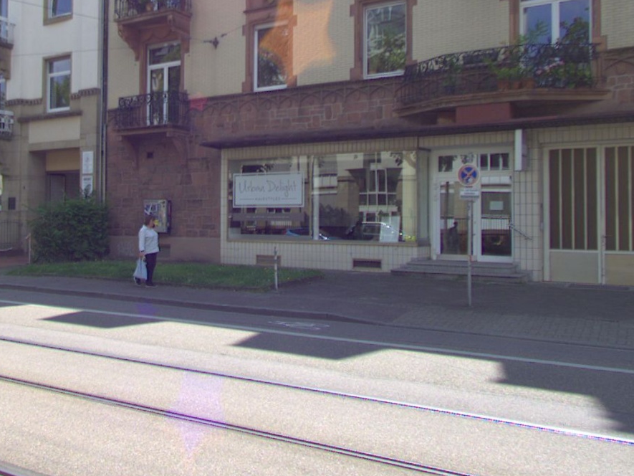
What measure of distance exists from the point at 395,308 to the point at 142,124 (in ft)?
42.0

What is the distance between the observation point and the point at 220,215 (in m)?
21.6

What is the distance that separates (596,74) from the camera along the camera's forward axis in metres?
17.4

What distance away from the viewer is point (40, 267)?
67.2 feet

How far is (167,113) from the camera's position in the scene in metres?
22.9

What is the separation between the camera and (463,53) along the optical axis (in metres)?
18.5

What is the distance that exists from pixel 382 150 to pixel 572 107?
14.6ft

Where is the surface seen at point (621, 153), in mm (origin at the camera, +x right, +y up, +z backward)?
(6519, 1869, -17442)

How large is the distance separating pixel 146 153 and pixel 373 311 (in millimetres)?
12345

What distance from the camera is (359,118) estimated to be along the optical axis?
1974 cm

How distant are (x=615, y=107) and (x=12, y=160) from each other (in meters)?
19.6

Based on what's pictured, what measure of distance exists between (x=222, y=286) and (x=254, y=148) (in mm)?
6846

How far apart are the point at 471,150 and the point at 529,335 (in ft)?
27.5

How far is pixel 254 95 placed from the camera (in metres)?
21.1

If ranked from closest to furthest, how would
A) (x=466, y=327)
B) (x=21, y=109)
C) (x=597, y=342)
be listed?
1. (x=597, y=342)
2. (x=466, y=327)
3. (x=21, y=109)

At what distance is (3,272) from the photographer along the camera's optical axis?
19.0 m

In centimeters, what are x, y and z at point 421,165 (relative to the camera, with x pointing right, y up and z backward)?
(260, 183, -1936)

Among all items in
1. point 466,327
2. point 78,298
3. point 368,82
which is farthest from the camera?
point 368,82

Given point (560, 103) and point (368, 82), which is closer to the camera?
point (560, 103)

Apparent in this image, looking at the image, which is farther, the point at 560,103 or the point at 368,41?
the point at 368,41

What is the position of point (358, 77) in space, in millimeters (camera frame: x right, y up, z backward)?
(1072, 4204, -19743)

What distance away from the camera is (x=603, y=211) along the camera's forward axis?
17.6 m

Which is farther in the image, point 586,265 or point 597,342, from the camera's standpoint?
point 586,265
